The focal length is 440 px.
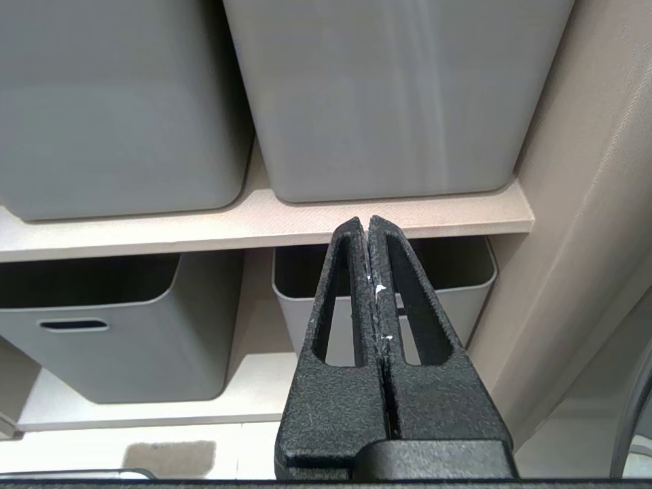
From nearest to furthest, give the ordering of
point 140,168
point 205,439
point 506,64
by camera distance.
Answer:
point 506,64 < point 140,168 < point 205,439

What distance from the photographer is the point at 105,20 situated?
0.905 feet

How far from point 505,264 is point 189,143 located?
1.117 ft

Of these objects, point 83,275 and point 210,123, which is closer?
point 210,123

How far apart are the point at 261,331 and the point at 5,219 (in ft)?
1.450

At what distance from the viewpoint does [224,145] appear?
37.1 centimetres

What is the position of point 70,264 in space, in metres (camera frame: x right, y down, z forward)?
(-0.385, 0.030, 0.656)

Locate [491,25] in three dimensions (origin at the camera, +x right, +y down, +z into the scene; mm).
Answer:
(108, -144, 287)

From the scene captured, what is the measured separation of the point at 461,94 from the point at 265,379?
0.558m

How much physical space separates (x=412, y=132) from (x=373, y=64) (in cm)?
7.0

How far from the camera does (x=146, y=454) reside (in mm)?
690

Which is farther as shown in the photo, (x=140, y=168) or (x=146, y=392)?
(x=146, y=392)

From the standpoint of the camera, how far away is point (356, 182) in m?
0.394

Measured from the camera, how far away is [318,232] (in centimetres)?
40.1

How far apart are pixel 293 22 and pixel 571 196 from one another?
0.241 m

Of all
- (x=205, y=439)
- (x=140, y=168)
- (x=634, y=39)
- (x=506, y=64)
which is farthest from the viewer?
(x=205, y=439)

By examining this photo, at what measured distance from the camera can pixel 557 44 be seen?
302 millimetres

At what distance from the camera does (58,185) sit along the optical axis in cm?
38.6

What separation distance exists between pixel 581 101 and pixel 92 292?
66.6 cm

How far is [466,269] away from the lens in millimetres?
548

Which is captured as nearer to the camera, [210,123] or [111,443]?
[210,123]

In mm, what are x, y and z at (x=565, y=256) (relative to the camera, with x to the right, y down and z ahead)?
(196, 10, 358)

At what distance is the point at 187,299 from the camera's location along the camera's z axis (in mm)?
533
